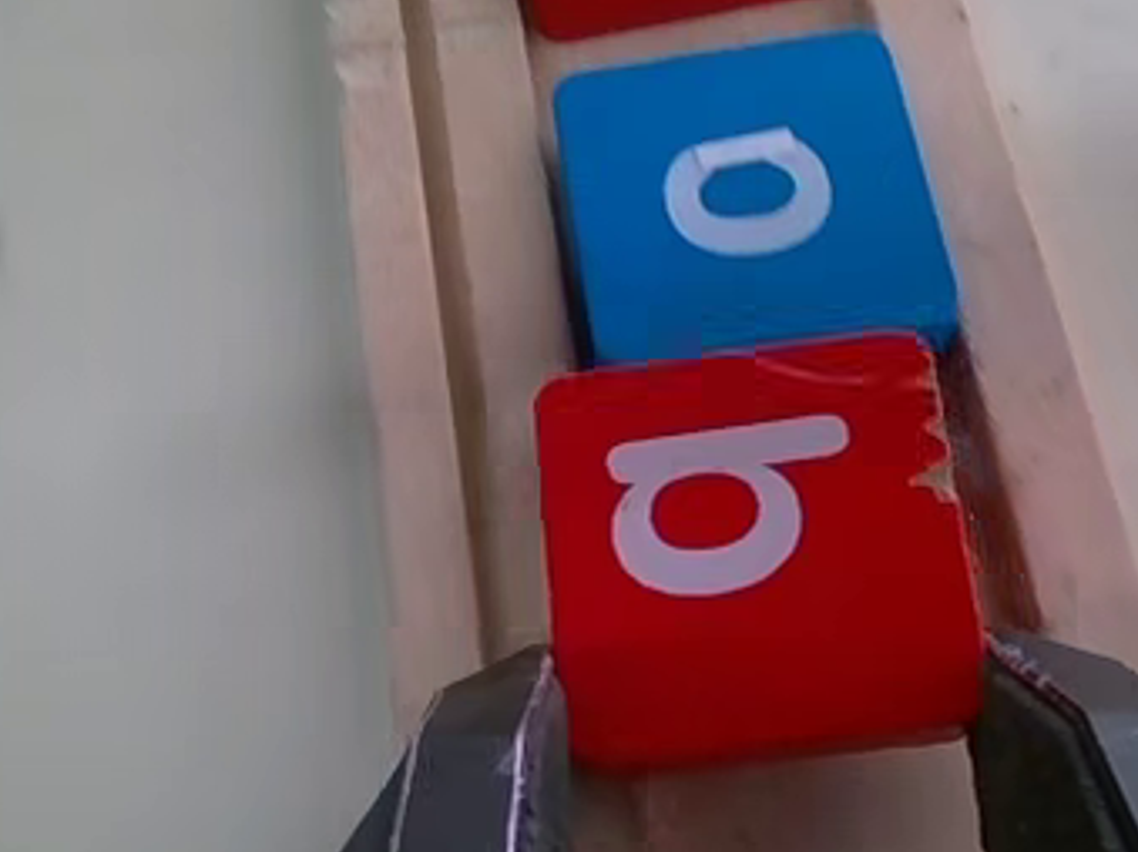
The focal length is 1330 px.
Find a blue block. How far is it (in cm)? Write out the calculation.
Pixel: (750, 189)
Edges: (573, 236), (929, 183)
Size in the image = sqrt((929 - 573)^2 + (236 - 183)^2) = 360 px
True size ≈ 3.0 cm
Depth = focal length * true size / size in the image = 1330 * 3.0 / 360 = 11.1 cm
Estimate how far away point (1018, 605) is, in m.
0.10
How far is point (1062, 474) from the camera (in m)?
0.11
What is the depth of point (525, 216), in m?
0.12
